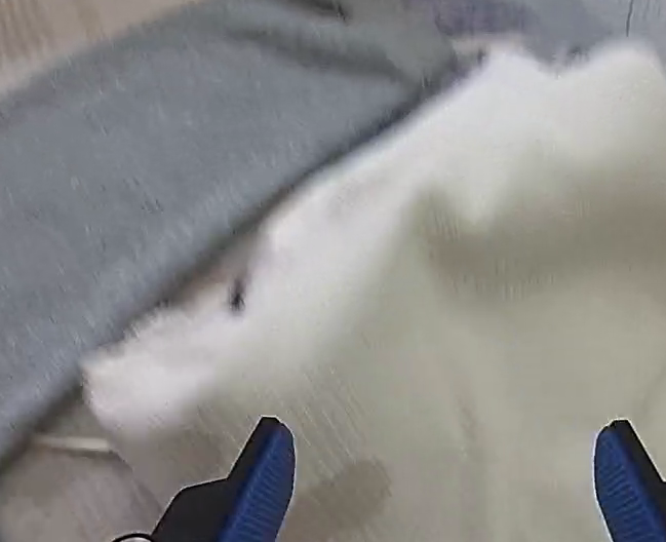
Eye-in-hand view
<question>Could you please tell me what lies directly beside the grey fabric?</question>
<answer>A whitish piece of fabric</answer>
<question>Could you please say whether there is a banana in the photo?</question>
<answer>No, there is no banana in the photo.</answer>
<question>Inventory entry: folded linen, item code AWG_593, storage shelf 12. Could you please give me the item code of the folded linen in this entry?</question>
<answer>The item code of the folded linen is AWG_593.</answer>
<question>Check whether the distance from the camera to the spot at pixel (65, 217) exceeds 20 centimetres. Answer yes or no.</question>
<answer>Yes.</answer>
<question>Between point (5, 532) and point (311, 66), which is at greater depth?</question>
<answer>Point (311, 66).</answer>
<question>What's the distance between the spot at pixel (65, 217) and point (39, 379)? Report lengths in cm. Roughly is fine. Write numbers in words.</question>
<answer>Ten centimetres.</answer>
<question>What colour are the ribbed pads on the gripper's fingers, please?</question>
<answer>Blue</answer>
